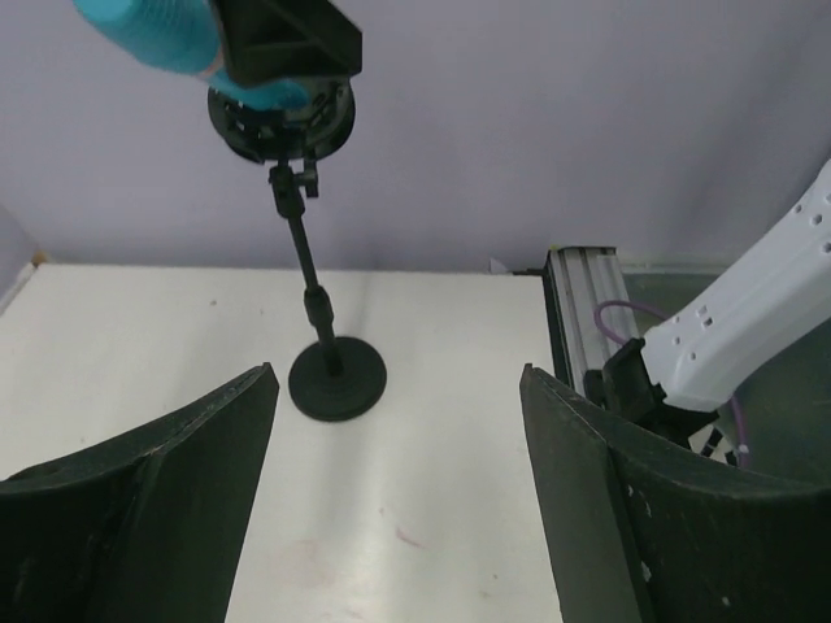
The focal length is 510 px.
What's the fingertip-to-target distance if the target is the mount at (279, 117) in cm? Leave out the unit. 27.5
How far do I shift left or right to line up with the teal microphone at (149, 33) in cm? Leave out the unit. Count right as positive. -11.4
Along the line the hand is pointing, how far ahead of the fingertips does the teal microphone at (149, 33) lie in cm? Leave out the unit. 16.2
